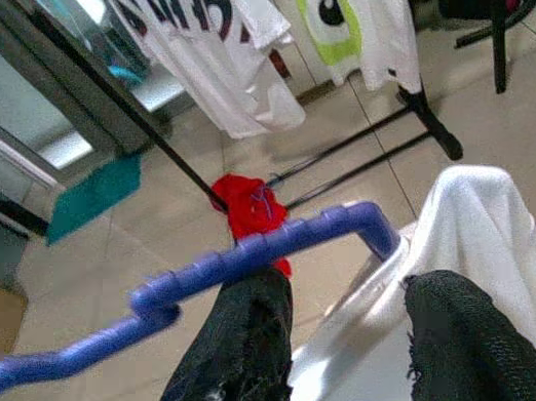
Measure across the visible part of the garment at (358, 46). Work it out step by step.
Real size: about 23.8 cm
Endpoints: (315, 46), (416, 46)
Size in the image = 416 - 315 = 101 px
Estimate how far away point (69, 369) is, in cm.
9.8
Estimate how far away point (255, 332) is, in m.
0.070
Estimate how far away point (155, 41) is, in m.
0.882
